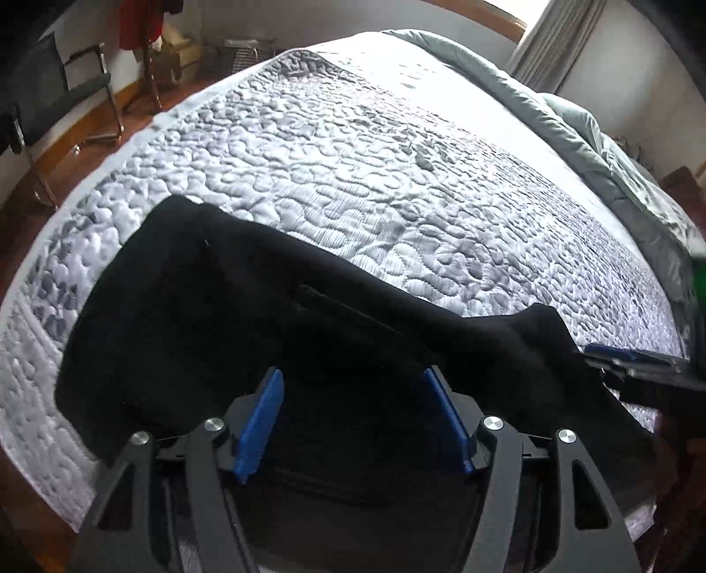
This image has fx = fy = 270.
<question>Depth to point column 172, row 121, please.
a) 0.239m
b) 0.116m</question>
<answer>a</answer>
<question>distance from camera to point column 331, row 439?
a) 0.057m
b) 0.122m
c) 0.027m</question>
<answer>b</answer>
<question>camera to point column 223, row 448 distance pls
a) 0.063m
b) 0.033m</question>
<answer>a</answer>
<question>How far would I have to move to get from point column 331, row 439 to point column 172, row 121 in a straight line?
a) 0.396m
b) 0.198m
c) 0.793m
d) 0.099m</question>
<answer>a</answer>
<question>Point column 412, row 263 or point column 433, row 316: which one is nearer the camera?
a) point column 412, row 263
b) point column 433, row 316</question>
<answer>b</answer>
